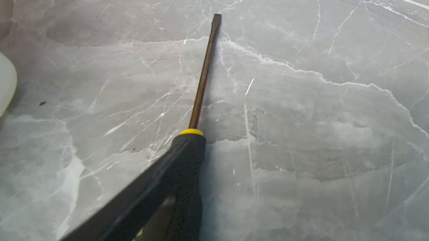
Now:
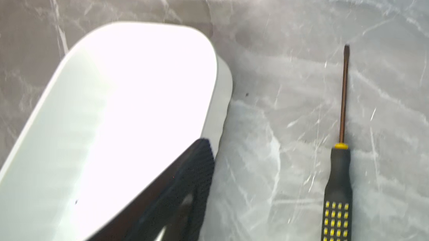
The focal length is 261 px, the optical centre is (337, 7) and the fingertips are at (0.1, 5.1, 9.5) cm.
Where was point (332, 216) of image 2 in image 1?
out of view
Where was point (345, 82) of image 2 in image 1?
[209, 55]
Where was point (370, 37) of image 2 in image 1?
[250, 2]
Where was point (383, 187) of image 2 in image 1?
[262, 185]
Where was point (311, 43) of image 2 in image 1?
[167, 21]
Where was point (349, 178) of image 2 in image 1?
[201, 187]
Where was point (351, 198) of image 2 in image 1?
[201, 221]
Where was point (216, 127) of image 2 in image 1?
out of view
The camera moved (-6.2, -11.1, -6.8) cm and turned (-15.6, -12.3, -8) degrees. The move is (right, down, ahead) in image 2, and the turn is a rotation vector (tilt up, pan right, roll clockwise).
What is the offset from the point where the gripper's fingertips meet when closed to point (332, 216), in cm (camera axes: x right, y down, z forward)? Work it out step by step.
In image 1: out of view, so can't triangulate
Estimated depth ≈ 22.1 cm
Right of the camera ≈ -0.4 cm
Down from the camera ≈ 16.6 cm
From the fingertips = (right, down, depth) − fingertips = (-0.4, 16.6, 22.1) − (0.1, 5.1, 9.5) = (-0.5, 11.5, 12.6) cm
Would the fingertips close on that exact spot? no
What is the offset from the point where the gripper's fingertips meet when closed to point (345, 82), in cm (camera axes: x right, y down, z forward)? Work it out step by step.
In image 1: (209, 55)
Lens distortion: small
Corrected for the turn = (209, 55) rotated by (15.6, 12.3, 8) degrees = (273, -31)
Disparity in y = -31 − 82 = -113 px
Pixels from centre = -31 − 7 = -38 px
Depth = (focal length × move down − pixels from centre × move ahead) / disparity = (261 × (-11.1) − (-38) × (-6.8)) / (-113) = (-2897.1 − 258.4) / (-113) = -3155.5 / (-113) = 27.9 cm
Right of the camera ≈ 0.8 cm
Down from the camera ≈ 7.5 cm
From the fingertips = (right, down, depth) − fingertips = (0.8, 7.5, 27.9) − (0.1, 5.1, 9.5) = (0.7, 2.4, 18.4) cm
Would the fingertips close on that exact spot? no
